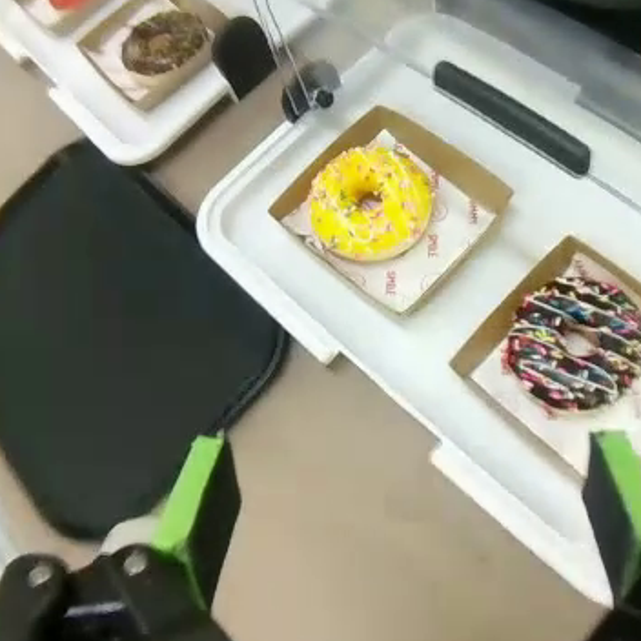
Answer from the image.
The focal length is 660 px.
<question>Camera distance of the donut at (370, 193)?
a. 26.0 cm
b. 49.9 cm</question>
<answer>b.</answer>
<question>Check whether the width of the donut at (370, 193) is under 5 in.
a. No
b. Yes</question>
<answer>b.</answer>
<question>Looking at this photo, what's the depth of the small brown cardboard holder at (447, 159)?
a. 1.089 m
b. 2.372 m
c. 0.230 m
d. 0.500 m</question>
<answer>d.</answer>
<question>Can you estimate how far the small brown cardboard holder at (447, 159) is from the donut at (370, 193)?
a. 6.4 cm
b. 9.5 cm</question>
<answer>a.</answer>
